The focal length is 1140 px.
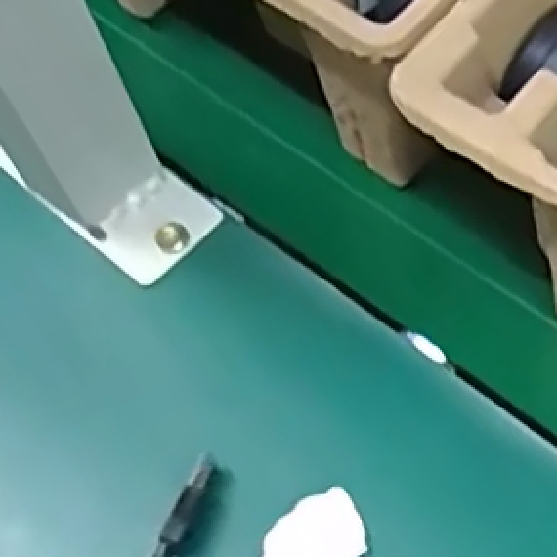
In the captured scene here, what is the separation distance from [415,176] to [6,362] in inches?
6.56

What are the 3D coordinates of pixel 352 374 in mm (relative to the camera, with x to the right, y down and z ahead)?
(25, 32, 389)

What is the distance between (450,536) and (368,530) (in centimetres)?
2.6

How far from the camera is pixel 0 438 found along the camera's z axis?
0.434m

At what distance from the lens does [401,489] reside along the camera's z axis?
0.369 meters

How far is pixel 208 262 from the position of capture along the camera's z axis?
0.427m

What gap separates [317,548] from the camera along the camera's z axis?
0.368m

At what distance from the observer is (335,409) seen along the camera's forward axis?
38.8cm

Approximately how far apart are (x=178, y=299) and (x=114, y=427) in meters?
0.050

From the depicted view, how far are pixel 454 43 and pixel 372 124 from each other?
8.2 centimetres

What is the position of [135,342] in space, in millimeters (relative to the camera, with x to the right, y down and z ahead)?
(-51, 23, 429)

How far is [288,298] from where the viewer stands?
0.408 meters

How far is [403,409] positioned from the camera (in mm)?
378

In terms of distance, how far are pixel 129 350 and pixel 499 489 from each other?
14.6cm

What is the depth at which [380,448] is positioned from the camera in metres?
0.376

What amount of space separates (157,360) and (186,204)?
0.063 m

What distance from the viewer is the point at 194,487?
1.226 ft

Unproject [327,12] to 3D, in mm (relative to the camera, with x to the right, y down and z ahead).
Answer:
(14, -79, 338)
